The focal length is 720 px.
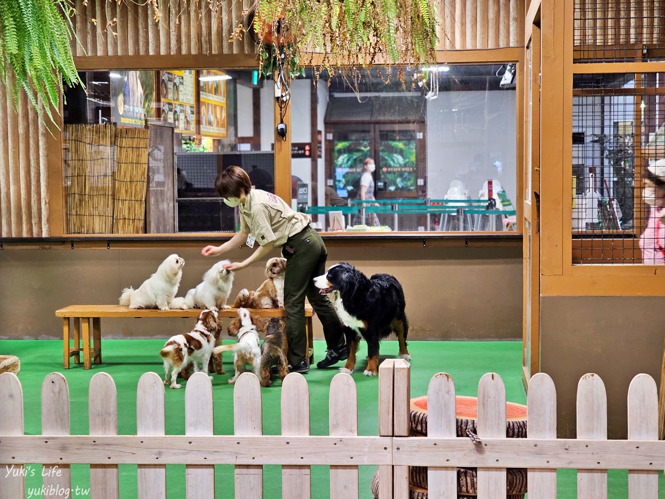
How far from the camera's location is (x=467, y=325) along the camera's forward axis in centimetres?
697

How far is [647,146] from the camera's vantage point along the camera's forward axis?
13.9 feet

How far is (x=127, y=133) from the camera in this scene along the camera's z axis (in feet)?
23.4

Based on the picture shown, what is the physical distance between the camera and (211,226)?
7.11 meters

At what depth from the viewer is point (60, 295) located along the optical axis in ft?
23.6

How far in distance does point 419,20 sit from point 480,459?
147 cm

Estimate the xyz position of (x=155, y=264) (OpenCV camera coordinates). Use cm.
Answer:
(-174, 15, 707)

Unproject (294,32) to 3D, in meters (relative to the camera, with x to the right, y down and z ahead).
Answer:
(-0.14, -0.82, 2.73)

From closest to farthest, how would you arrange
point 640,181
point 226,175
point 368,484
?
point 368,484 < point 640,181 < point 226,175

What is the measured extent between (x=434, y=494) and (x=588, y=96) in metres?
2.75

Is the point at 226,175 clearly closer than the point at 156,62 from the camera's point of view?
Yes

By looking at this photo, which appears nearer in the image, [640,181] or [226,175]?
[640,181]

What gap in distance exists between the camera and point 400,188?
7.12m

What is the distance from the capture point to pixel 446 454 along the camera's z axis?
221 centimetres

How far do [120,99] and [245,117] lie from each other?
4.10ft

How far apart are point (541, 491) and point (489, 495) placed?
6.3 inches

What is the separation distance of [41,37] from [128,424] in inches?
112

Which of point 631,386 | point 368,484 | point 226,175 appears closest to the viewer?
point 631,386

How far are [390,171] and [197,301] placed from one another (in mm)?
2388

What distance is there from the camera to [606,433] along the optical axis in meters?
2.19

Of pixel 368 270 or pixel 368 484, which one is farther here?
pixel 368 270

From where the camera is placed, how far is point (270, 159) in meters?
7.04

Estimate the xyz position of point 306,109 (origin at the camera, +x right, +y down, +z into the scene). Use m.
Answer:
(-0.25, -1.37, 7.06)
